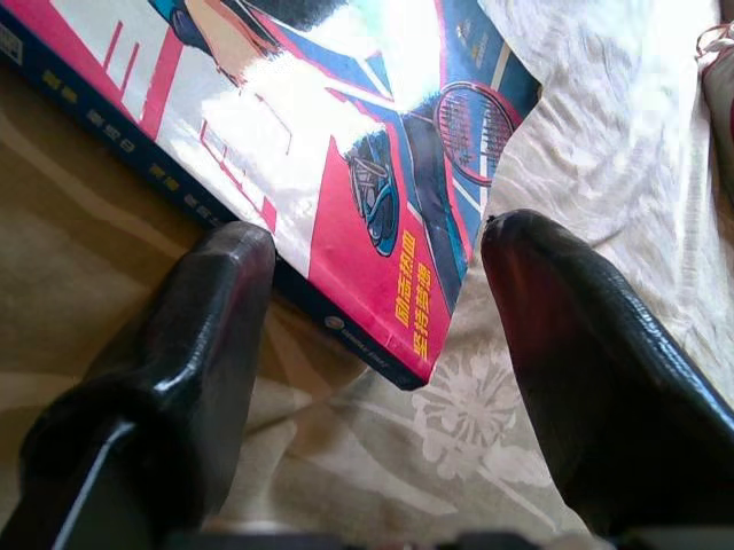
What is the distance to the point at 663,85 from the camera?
505mm

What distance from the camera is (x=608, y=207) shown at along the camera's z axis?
311 mm

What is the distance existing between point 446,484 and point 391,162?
105 millimetres

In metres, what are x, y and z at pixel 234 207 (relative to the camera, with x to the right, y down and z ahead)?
(-0.027, -0.013, 0.097)

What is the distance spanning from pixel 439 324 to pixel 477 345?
0.101ft

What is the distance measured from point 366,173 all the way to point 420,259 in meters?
0.031

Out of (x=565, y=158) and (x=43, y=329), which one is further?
(x=565, y=158)

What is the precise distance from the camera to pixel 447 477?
0.149 meters

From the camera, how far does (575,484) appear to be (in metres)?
0.068

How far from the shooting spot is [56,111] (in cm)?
8.6

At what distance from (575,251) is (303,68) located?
86 millimetres

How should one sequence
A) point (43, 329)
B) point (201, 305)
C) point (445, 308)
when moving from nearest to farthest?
point (201, 305)
point (43, 329)
point (445, 308)

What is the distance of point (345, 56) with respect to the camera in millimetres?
137

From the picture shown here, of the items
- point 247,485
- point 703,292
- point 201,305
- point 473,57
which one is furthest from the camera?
point 703,292

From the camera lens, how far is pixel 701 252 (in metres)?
0.455

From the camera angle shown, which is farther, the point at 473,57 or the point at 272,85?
the point at 473,57

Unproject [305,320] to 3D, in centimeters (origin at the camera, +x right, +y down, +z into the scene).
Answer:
(-1.5, 1.3, 12.0)

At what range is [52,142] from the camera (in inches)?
3.38

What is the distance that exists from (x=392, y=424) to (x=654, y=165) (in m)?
0.390

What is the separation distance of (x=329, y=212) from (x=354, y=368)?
0.045m

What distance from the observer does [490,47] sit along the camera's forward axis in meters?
0.201

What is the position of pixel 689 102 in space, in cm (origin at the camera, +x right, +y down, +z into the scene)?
(40.9, -20.7, 56.6)

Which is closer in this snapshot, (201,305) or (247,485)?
(201,305)
